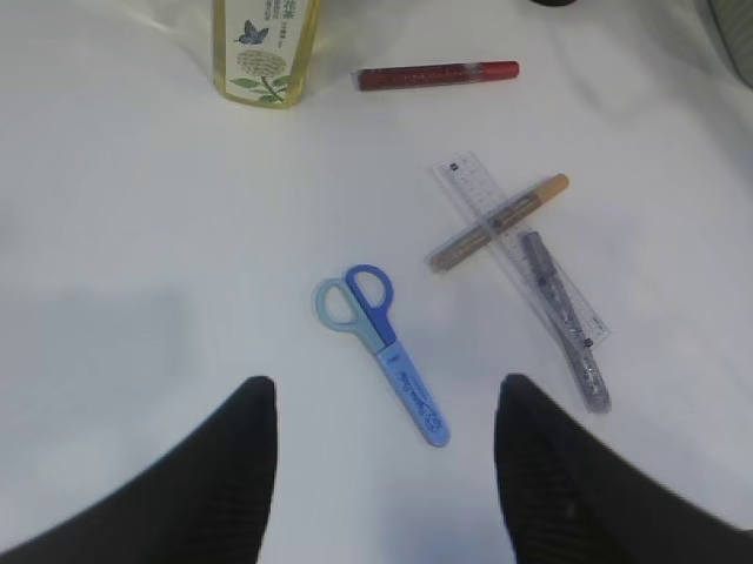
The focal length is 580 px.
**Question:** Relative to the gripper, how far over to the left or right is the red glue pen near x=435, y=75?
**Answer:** Right 3.9 cm

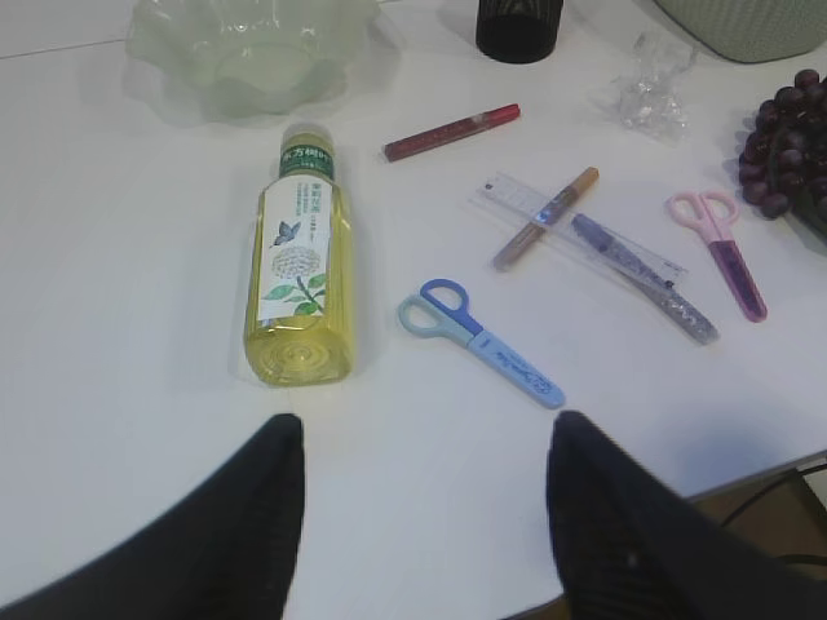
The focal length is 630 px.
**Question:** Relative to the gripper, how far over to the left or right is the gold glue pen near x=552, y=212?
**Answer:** Right 10.0 cm

